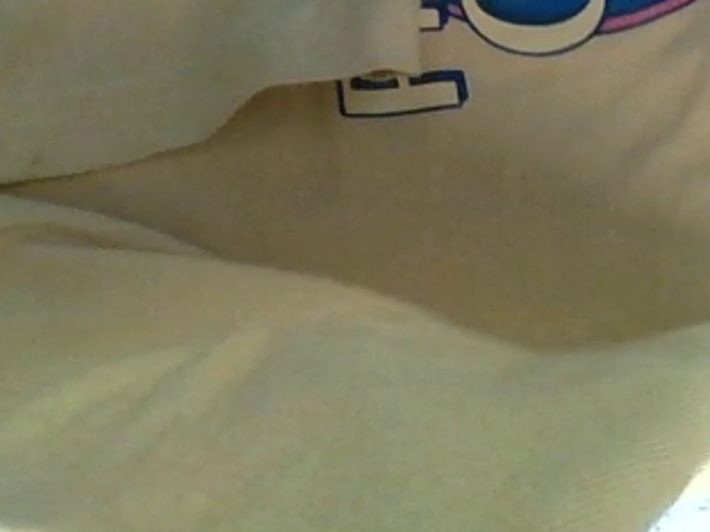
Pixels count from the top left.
Prompt: What depth would a depth sensor at the camera report for the spot at pixel x=315, y=194? (Unit: cm) Round it.
Response: Its depth is about 23 cm.

Prompt: 10 cm: is the spot at pixel x=476, y=21 farther than that from the camera? True or false?
Response: True

Prompt: Any idea how far the spot at pixel x=315, y=194 is from the spot at pixel x=601, y=303? (Unit: cm) Round it.
Response: They're about 8 cm apart.

Prompt: Under 16 cm from the camera, the spot at pixel x=515, y=283? True or false?
Response: False

Prompt: Is the spot at pixel x=601, y=303 more than 30 cm from where the picture was taken? True or false?
Response: False

Prompt: How far back from the lens is the spot at pixel x=164, y=173? (Unit: cm) Round it.
Response: Roughly 23 cm.

Prompt: How far is the spot at pixel x=515, y=283 located from the spot at pixel x=633, y=198? (Unit: cm) Round it.
Response: Roughly 4 cm in a straight line.

